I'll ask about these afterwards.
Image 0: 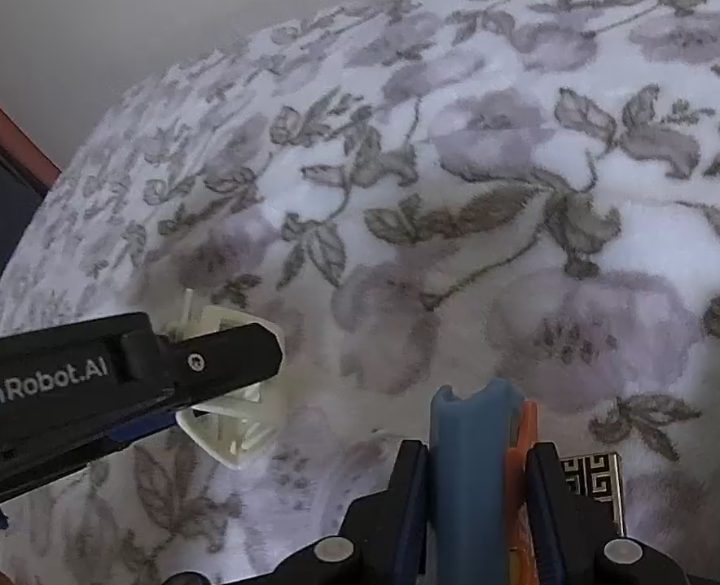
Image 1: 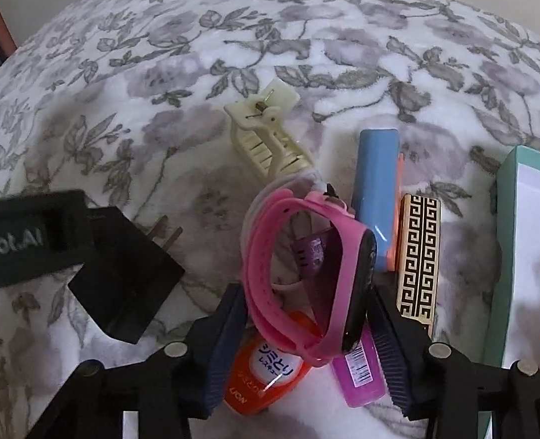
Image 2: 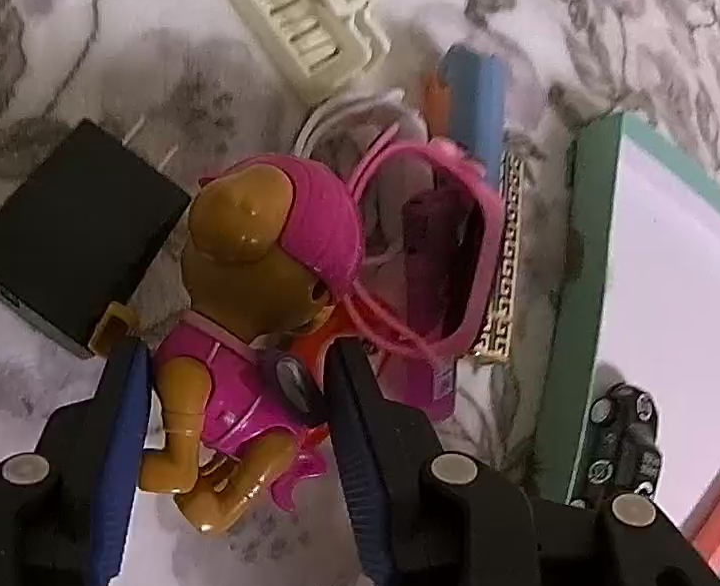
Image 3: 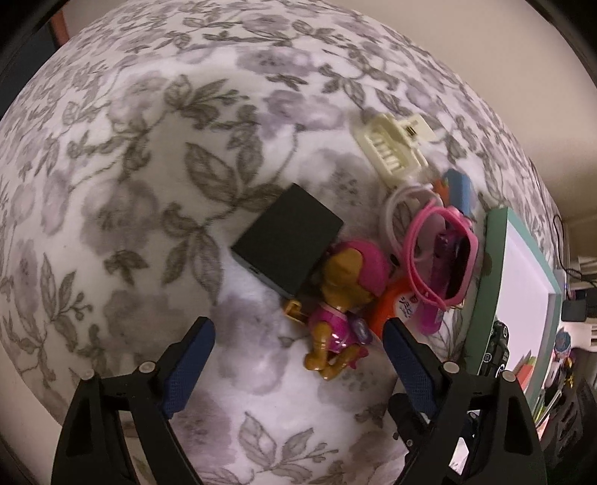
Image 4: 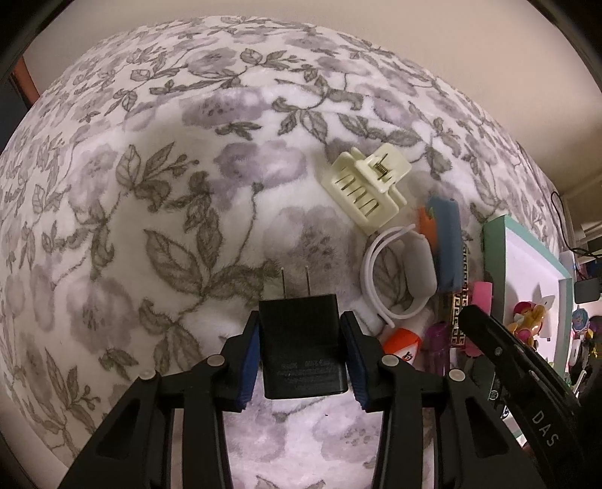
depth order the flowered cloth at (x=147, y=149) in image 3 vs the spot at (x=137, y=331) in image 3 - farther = flowered cloth at (x=147, y=149) in image 3
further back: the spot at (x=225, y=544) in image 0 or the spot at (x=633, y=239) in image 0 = spot at (x=225, y=544) in image 0
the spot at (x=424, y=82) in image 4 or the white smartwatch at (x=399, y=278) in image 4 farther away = spot at (x=424, y=82) in image 4
